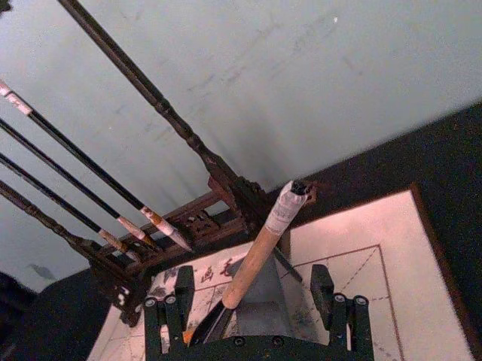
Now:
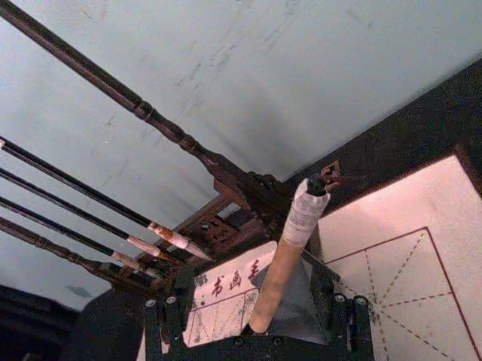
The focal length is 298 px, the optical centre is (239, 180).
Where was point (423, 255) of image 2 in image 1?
[372, 267]
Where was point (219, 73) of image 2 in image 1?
[227, 87]
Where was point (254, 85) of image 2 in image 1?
[255, 103]
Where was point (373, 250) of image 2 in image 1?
[334, 259]
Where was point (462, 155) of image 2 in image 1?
[415, 191]
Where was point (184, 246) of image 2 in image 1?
[169, 233]
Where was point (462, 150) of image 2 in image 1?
[415, 187]
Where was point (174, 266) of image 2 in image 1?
[154, 253]
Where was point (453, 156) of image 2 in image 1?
[408, 191]
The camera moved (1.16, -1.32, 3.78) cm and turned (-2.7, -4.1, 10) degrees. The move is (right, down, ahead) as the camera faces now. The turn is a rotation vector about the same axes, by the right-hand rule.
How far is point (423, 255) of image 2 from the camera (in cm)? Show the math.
In image 1: (372, 267)
Lens distortion: small
With the camera's turn undone = (372, 267) rotated by (2.7, 4.1, -10) degrees = (409, 228)
Shift in y = 228 - 255 = -27 px
Pixels from centre = 228 - 180 = 48 px
Depth = (focal length * move down - pixels from centre * move ahead) / shift = (298 * (-1.32) - 48 * 3.78) / (-27) = (-393.36 - 181.44) / (-27) = -574.8 / (-27) = 21.3 cm
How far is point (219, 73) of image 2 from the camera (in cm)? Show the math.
In image 1: (227, 87)
Lens distortion: small
With the camera's turn undone = (227, 87) rotated by (2.7, 4.1, -10) degrees = (231, 73)
Shift in x = 231 - 219 = 12 px
Pixels from centre = 231 - 239 = -8 px
Depth = (focal length * move right - pixels from centre * move ahead) / shift = (298 * 1.16 - (-8) * 3.78) / 12 = (345.68 - (-30.24)) / 12 = 375.92 / 12 = 31.3 cm
